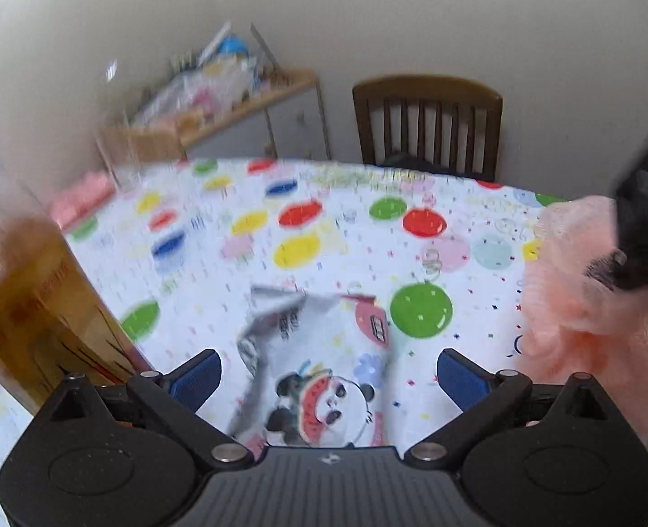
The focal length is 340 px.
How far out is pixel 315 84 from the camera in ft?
3.204

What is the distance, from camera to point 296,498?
0.047m

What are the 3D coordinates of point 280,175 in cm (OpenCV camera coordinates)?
(-5.7, -11.6, 43.6)

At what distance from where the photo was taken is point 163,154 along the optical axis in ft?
1.962

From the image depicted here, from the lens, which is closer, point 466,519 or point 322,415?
point 466,519

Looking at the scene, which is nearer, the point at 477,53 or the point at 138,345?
the point at 138,345

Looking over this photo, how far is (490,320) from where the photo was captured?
0.671ft

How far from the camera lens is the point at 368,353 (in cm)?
16.4

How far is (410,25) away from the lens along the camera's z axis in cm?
76.0

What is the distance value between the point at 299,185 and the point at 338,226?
0.372 ft

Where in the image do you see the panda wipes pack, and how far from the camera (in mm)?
(319,368), 167 mm

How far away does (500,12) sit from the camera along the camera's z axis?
24.45 inches

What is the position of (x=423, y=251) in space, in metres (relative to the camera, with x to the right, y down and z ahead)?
(0.081, -0.010, 0.270)

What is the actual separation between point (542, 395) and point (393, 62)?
1008 millimetres

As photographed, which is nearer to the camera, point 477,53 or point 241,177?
point 241,177

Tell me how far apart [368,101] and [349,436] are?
0.978 m

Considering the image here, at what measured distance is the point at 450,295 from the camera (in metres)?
0.229

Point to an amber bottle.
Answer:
(29, 305)

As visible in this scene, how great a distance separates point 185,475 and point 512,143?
1058 millimetres
